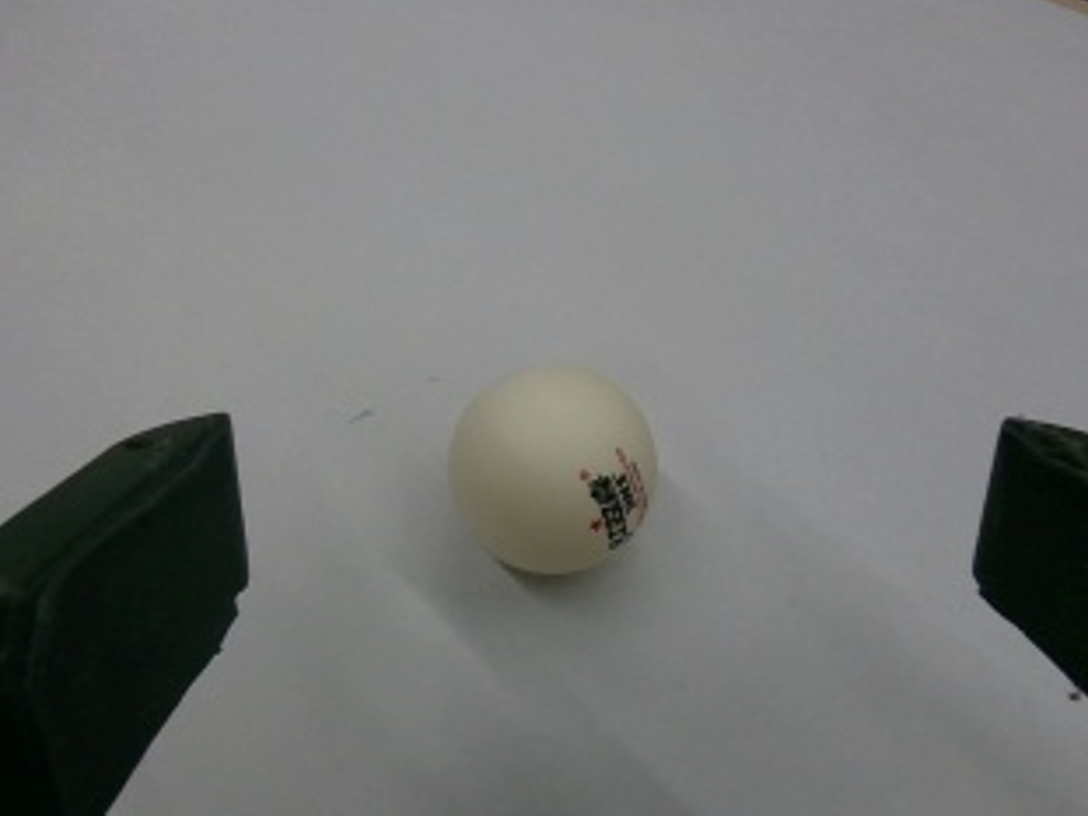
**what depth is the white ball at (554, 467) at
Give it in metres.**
0.128 metres

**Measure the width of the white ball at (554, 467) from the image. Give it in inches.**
1.4 inches

